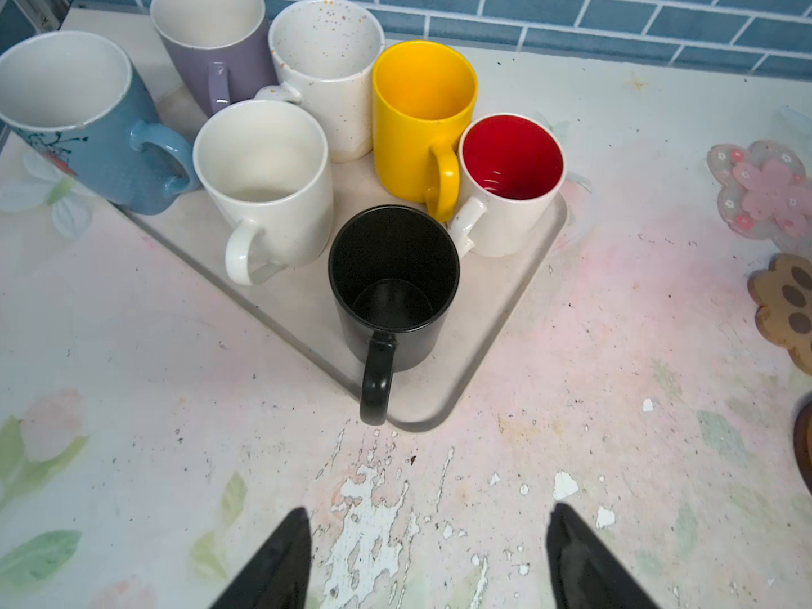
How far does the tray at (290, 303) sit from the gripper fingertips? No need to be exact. Roughly 10in.
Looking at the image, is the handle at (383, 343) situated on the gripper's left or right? Left.
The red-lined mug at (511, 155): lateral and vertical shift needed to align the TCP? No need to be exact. 3in right, then 2in up.
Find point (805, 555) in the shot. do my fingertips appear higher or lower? Higher.
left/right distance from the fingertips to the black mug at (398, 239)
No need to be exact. 1in left.
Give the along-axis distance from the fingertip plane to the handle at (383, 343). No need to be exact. Roughly 5in.
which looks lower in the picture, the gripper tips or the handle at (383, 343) The gripper tips.
